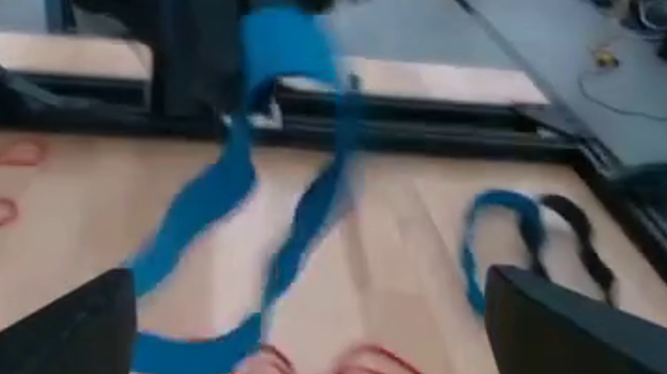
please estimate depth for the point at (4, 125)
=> 471 millimeters
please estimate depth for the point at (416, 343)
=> 387 millimeters
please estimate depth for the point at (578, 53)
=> 3257 millimeters
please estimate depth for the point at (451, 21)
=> 3280 millimeters
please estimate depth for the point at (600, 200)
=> 560 millimeters
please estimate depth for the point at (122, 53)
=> 598 millimeters
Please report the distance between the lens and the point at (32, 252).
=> 378 millimeters
